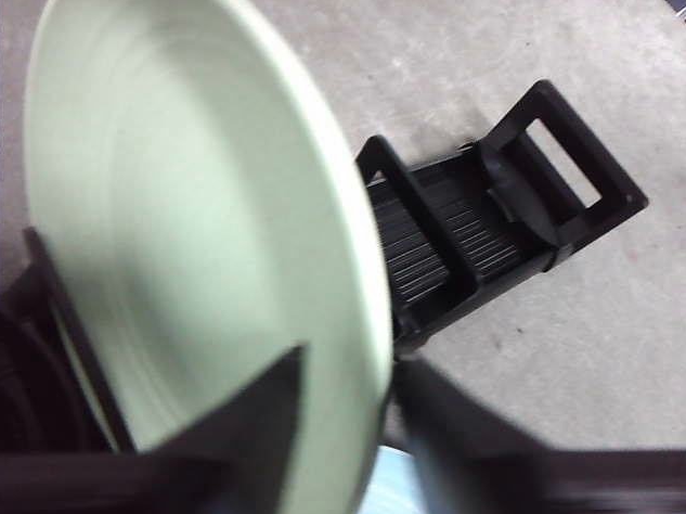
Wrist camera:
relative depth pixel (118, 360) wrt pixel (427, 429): 126mm
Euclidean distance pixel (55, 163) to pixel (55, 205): 19mm
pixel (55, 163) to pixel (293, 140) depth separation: 86mm
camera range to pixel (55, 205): 224mm
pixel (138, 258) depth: 217mm
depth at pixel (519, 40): 544mm
